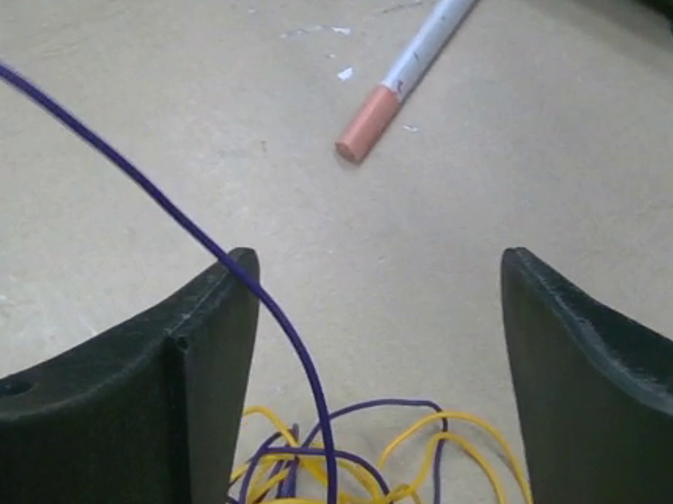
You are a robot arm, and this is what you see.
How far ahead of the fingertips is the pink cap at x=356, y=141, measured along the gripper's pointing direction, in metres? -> 0.103 m
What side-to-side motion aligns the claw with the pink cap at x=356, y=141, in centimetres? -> left 1.0 cm
